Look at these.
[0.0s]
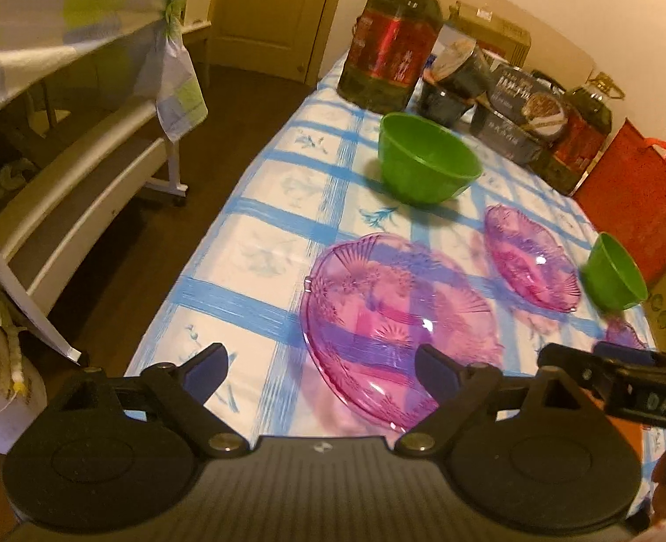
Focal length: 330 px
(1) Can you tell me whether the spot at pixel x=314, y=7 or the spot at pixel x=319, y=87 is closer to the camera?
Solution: spot at pixel x=319, y=87
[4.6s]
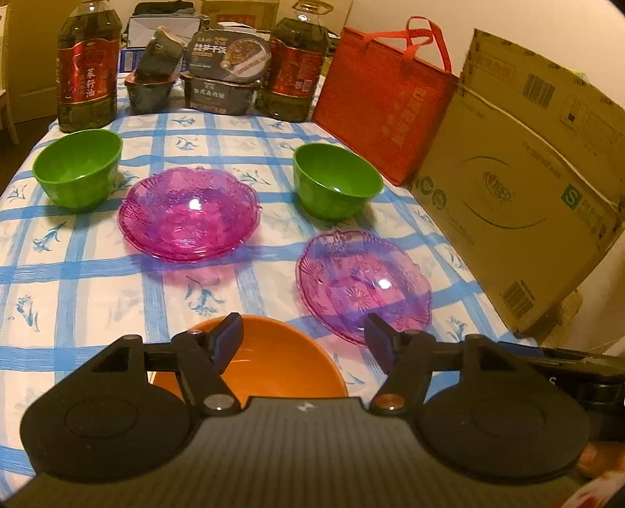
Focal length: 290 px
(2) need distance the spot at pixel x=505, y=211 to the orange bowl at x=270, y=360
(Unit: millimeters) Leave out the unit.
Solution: 428
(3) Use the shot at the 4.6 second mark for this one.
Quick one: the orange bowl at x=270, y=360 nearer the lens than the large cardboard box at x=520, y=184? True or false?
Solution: True
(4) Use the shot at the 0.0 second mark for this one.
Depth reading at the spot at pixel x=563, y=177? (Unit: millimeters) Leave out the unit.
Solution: 656
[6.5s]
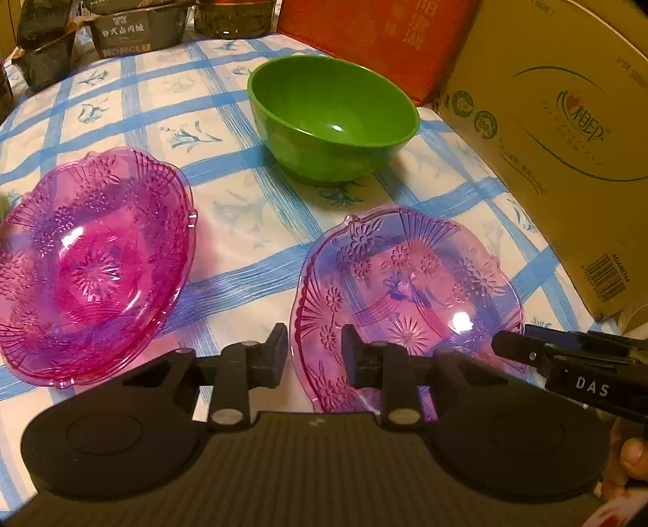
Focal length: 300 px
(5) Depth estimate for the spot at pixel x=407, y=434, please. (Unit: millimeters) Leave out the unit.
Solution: 54
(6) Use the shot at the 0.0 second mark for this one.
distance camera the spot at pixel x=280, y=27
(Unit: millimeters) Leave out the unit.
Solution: 1544
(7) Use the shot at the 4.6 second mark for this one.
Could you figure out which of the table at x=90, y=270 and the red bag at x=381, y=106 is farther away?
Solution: red bag
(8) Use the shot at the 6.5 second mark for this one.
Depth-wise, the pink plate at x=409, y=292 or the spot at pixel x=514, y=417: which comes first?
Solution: spot at pixel x=514, y=417
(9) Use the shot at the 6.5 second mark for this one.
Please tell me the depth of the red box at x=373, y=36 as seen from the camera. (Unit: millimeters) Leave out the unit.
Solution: 365
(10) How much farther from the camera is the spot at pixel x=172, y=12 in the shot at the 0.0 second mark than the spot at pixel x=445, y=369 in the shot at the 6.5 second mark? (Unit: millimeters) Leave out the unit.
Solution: 420
